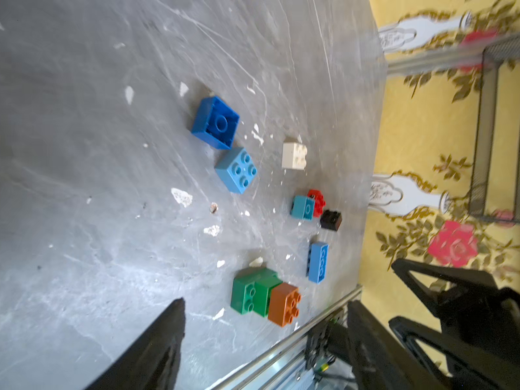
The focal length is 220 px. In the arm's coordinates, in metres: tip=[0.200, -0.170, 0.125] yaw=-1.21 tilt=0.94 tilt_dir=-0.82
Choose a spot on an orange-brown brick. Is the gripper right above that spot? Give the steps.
Orange-brown brick: pixel (285, 297)
Spot straight below the gripper: (142, 244)
Offset right in the picture ≈ 0.111 m
Offset up in the picture ≈ -0.075 m
Picture right, in the arm's axes = (cos(yaw), sin(yaw)) = (cos(-1.21), sin(-1.21)) = (0.353, -0.936)
Picture up, in the arm's axes = (-sin(yaw), cos(yaw)) = (0.936, 0.353)
Move = offset right * picture right + offset up * picture up = 0.111 * (0.353, -0.936) + (-0.075) * (0.936, 0.353) = (-0.031, -0.130) m
New position = tip + move = (0.200, -0.170) + (-0.031, -0.130) = (0.169, -0.300) m
Distance to move = sqrt((-0.031)^2 + (-0.130)^2) = 0.134 m
Lined up (within 0.02 m)? 0.134 >= 0.02, so no
